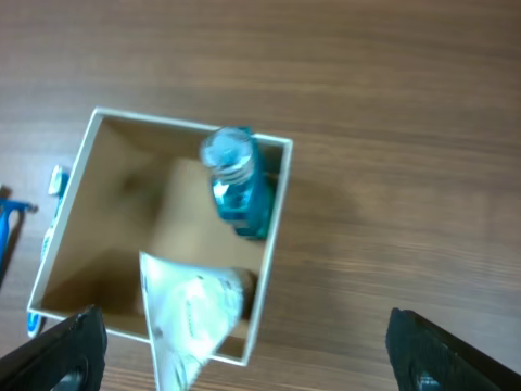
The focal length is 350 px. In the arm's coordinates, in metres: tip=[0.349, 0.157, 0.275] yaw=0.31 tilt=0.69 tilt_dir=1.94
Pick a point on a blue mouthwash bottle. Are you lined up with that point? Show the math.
Blue mouthwash bottle: pixel (230, 152)
Where the gripper would land, going straight down: (269, 296)
Offset right in the image ≈ -0.022 m
Offset up in the image ≈ 0.092 m
Image right, in the arm's axes = (cos(yaw), sin(yaw)) = (cos(0.31), sin(0.31)) = (0.952, 0.305)
Image up, in the arm's axes = (-sin(yaw), cos(yaw)) = (-0.305, 0.952)
Move = offset right × image right + offset up × image up = -0.022 × (0.952, 0.305) + 0.092 × (-0.305, 0.952) = (-0.049, 0.081) m
Target = tip + move = (0.349, 0.157) + (-0.049, 0.081) = (0.300, 0.238) m
Distance to move = √((-0.049)² + 0.081²) = 0.095 m
Lined up (within 0.02 m)? 0.095 ≥ 0.02, so no
